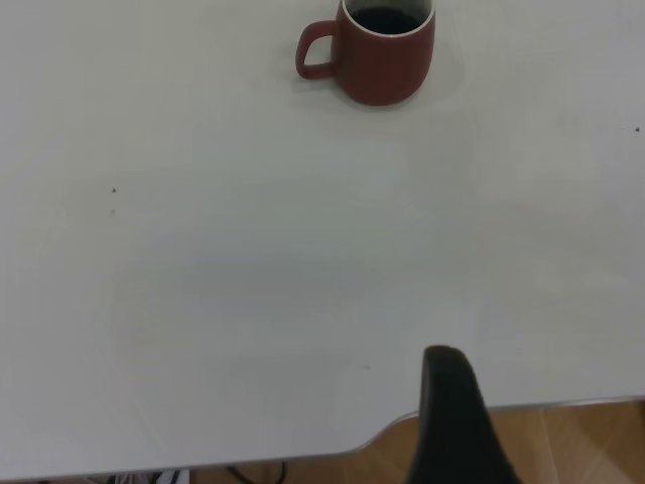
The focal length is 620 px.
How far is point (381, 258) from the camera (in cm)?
52.8
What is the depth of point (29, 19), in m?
0.640
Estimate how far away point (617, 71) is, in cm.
61.5
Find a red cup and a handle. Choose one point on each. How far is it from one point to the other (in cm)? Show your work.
Red cup: pixel (379, 70), depth ~ 54.0 cm
Handle: pixel (320, 29), depth ~ 54.6 cm
Difference in the image plane ~ 6.3 cm
Depth difference = 54.6 - 54.0 = 0.6 cm
Distance = sqrt(difference in the image plane**2 + depth difference**2) = sqrt(6.3**2 + 0.6**2) = 6.3 cm
